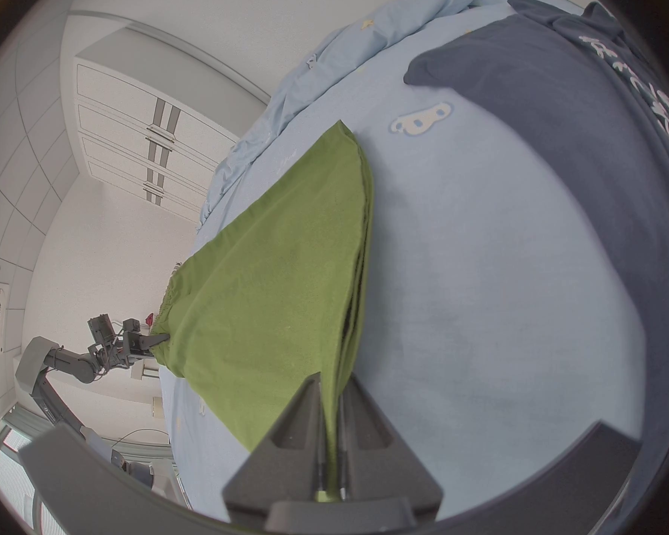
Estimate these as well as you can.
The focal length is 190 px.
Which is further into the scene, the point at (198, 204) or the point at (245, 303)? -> The point at (198, 204)
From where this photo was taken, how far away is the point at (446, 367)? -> 6.7 cm
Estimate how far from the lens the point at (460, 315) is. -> 7.1 cm
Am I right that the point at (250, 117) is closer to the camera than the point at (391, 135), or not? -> No
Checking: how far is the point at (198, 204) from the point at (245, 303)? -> 214.6 cm
